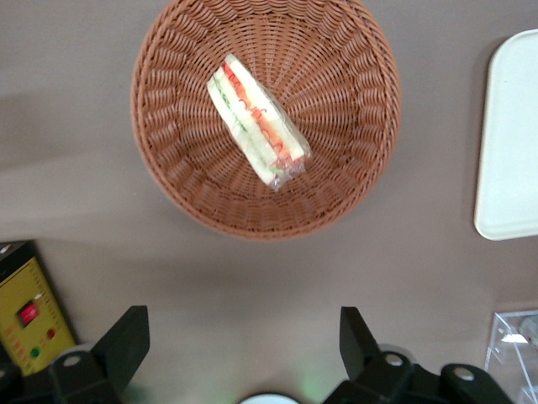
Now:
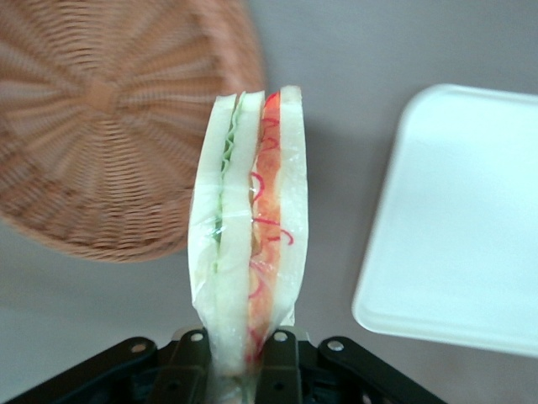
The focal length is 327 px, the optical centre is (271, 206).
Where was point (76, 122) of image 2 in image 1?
hidden
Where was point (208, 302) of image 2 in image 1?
moved
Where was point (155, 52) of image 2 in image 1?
[301, 72]
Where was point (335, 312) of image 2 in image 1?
[460, 234]
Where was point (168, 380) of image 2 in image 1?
on the gripper
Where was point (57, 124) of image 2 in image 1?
[232, 147]
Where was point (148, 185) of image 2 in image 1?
[305, 174]
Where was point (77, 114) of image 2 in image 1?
hidden
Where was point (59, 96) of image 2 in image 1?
hidden
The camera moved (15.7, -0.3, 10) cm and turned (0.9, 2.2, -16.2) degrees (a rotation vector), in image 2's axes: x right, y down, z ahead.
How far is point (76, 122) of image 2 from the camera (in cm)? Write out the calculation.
In image 1: hidden, so can't triangulate
Depth ≈ 30.0 cm
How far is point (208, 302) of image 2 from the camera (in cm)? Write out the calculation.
In image 1: it moved, so can't triangulate
Depth ≈ 11.9 cm
